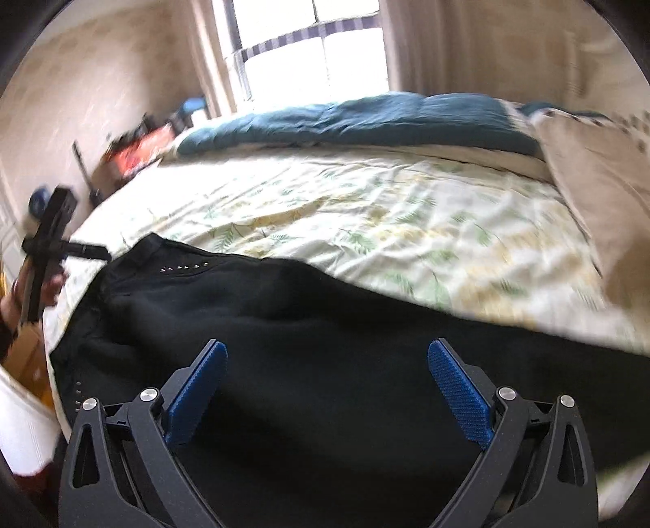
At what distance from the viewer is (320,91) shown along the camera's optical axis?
140.7cm

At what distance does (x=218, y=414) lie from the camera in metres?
0.15

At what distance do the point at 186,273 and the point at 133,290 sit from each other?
0.09m

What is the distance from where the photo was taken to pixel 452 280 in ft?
0.77

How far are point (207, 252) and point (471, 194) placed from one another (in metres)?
0.43

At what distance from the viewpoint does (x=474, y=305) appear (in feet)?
0.68

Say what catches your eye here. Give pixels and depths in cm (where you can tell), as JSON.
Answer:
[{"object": "bright window", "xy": [317, 53]}, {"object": "pants", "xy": [325, 345], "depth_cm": 19.3}, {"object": "cluttered nightstand", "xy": [138, 150], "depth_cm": 126.0}, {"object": "dark teal duvet", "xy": [366, 118], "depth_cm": 55.2}, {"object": "beige pillow", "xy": [601, 191]}]

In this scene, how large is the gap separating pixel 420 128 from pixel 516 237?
34.2 centimetres

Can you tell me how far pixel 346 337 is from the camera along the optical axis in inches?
7.80

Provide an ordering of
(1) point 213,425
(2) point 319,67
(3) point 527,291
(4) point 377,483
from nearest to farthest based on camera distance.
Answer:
(4) point 377,483
(1) point 213,425
(3) point 527,291
(2) point 319,67

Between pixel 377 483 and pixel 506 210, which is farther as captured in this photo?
pixel 506 210

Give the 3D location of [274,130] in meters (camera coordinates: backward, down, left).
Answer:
(-0.636, -0.411, 0.155)

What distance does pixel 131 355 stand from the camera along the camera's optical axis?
0.19 m

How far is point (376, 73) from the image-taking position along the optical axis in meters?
1.11

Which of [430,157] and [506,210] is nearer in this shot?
[506,210]

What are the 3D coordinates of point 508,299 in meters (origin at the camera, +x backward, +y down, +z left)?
(-0.201, 0.028, -0.182)

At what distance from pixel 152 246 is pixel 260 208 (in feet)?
0.66

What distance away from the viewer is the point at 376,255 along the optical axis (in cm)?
27.9
